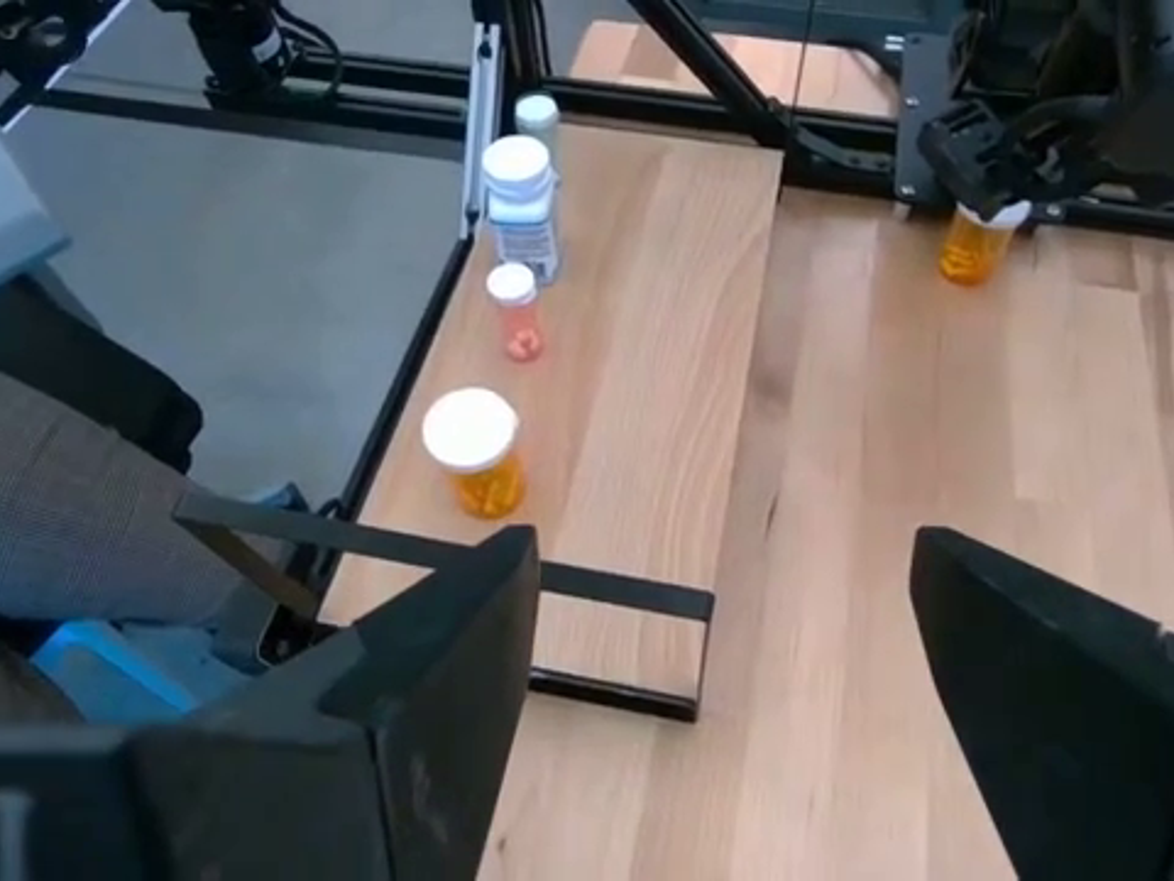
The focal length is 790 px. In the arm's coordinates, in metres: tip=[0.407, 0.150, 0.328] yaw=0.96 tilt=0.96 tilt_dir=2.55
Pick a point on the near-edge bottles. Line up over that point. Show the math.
Near-edge bottles: pixel (473, 453)
Going straight down, the gripper lands at: (691, 851)
Gap right in the picture ≈ -0.102 m
Gap up in the picture ≈ 0.157 m
Picture right, in the arm's axes = (cos(yaw), sin(yaw)) = (cos(0.96), sin(0.96)) = (0.574, 0.819)
Picture up, in the arm's axes = (-sin(yaw), cos(yaw)) = (-0.819, 0.574)
Move = gap right * picture right + gap up * picture up = -0.102 * (0.574, 0.819) + 0.157 * (-0.819, 0.574) = (-0.187, 0.007) m
Goal = tip + move = (0.407, 0.150) + (-0.187, 0.007) = (0.220, 0.157) m
Length of the move = sqrt((-0.187)^2 + 0.007^2) = 0.187 m
Lined up before the move (within 0.02 m)? 0.187 >= 0.02, so no
